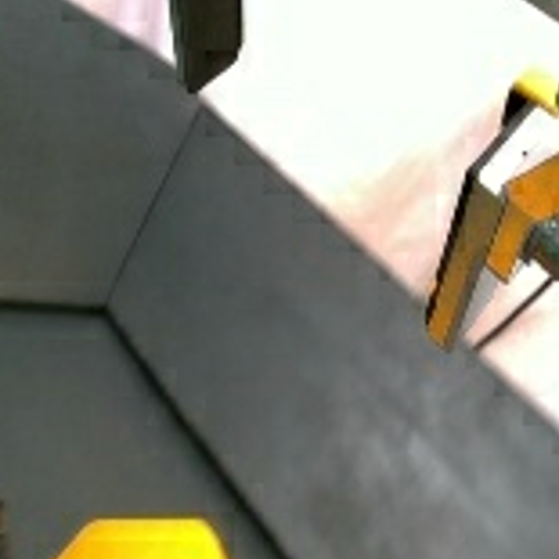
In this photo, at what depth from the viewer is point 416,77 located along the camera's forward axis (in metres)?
0.635

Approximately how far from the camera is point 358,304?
48.8 centimetres

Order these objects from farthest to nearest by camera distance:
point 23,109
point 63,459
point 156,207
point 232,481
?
point 156,207
point 23,109
point 232,481
point 63,459

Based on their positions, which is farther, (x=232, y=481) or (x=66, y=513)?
(x=232, y=481)

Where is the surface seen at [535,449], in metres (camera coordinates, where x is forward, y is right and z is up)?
(0.419, 0.192, -0.095)

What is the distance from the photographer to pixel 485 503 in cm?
40.0

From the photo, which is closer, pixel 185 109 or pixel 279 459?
pixel 279 459

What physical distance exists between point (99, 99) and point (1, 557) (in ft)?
1.236

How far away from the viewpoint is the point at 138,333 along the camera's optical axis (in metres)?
0.482

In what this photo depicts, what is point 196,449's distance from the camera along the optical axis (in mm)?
436

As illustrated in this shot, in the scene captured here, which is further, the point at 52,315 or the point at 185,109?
the point at 185,109

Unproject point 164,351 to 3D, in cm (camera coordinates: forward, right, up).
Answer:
(47.1, -9.6, -4.5)

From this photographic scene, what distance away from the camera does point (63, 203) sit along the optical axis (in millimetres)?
468

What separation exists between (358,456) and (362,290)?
0.120 meters

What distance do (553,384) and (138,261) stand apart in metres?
0.391

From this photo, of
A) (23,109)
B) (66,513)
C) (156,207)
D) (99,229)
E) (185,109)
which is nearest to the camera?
(66,513)

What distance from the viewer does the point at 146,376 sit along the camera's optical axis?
469 mm

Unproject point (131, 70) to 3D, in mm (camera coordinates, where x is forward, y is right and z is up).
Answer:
(543, -142, 151)

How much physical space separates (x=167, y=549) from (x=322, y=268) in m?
0.344

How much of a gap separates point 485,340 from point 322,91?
0.297m

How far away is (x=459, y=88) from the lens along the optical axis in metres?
0.609

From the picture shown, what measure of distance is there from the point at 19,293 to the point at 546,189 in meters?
0.411

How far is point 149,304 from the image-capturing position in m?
0.496
